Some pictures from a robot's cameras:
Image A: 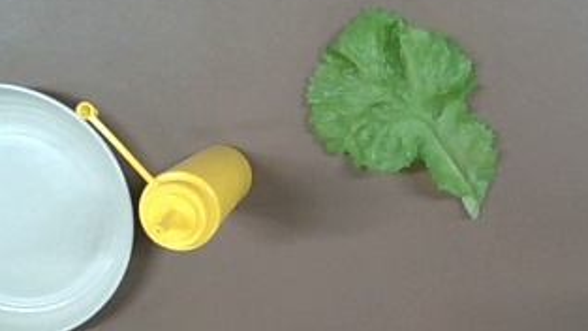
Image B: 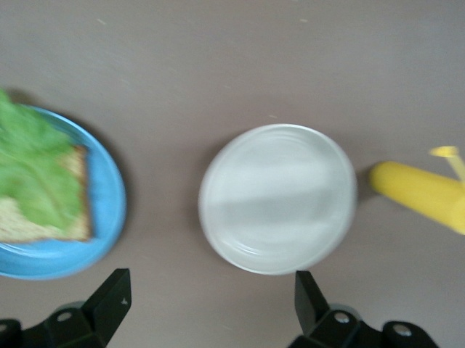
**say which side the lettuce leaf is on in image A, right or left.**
Right.

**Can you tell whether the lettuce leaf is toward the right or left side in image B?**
Left.

